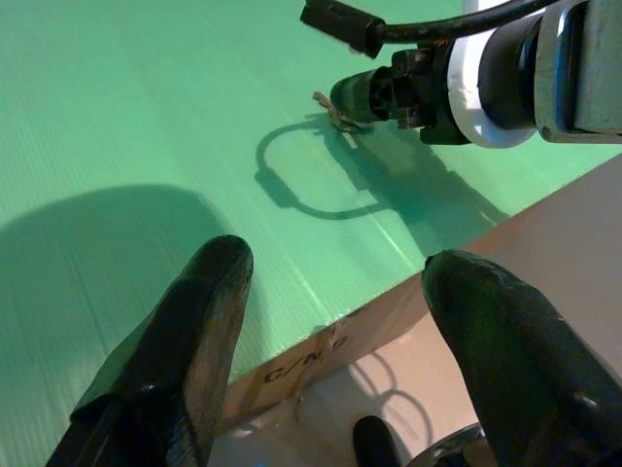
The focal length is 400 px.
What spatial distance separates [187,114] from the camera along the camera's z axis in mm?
285

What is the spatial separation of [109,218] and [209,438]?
0.643ft

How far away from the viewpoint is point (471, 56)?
0.545 ft

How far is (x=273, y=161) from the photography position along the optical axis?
27.0 cm

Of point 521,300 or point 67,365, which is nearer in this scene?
point 521,300

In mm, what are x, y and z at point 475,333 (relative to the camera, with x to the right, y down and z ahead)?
(33, 19, 79)

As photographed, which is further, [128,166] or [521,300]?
[128,166]

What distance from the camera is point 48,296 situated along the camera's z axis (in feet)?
0.663

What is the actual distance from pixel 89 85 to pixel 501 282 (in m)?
0.316

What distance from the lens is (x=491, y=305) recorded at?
7.3cm

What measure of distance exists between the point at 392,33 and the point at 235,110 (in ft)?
0.555

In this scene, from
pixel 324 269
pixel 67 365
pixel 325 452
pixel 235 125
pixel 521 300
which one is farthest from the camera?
pixel 325 452

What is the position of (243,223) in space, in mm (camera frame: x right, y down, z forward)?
(-42, -8, 241)

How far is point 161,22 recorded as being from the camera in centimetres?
33.5

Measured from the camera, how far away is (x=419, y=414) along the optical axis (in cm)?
69.9

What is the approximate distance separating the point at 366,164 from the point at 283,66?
11.9cm

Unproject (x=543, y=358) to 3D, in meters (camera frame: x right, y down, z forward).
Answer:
(0.036, 0.019, 0.061)

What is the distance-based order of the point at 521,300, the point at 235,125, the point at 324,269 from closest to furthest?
the point at 521,300 < the point at 324,269 < the point at 235,125

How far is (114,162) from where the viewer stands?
255 mm

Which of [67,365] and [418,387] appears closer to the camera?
[67,365]

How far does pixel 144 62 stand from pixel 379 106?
7.91 inches

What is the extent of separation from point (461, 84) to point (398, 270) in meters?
0.113

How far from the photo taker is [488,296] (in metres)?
0.073
